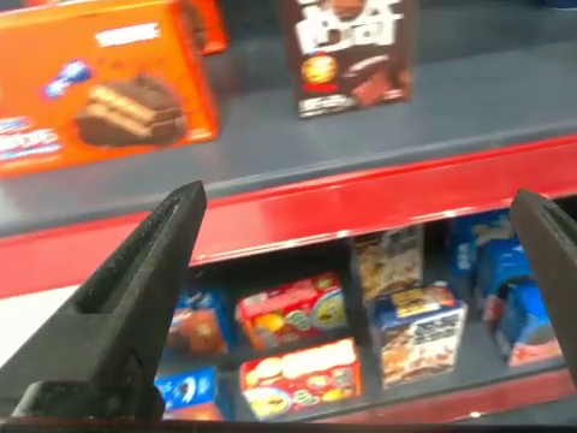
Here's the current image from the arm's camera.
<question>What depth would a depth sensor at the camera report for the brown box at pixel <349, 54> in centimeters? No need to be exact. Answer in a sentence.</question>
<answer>The brown box at pixel <349, 54> sits about 28 cm away.</answer>
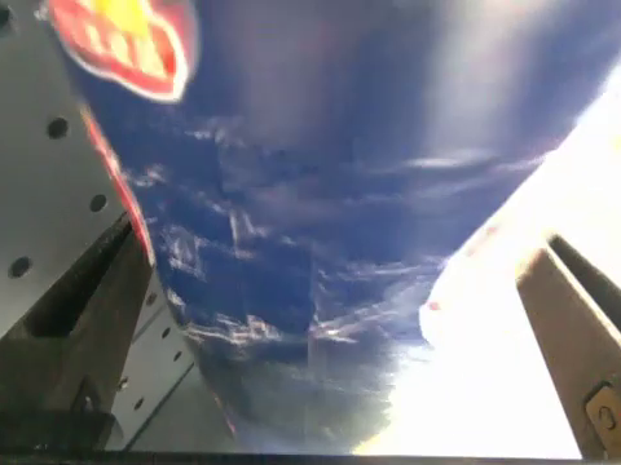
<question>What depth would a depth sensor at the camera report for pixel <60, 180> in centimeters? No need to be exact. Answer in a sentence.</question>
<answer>Pixel <60, 180> sits about 10 cm away.</answer>
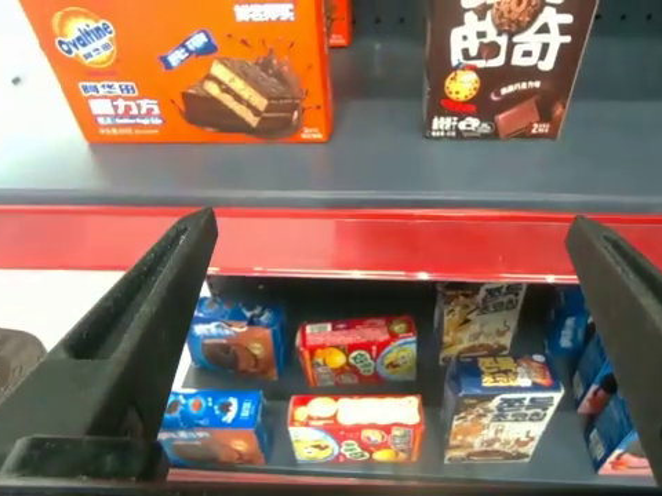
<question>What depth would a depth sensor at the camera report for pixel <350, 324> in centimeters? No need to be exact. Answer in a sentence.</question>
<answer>Pixel <350, 324> sits about 61 cm away.</answer>
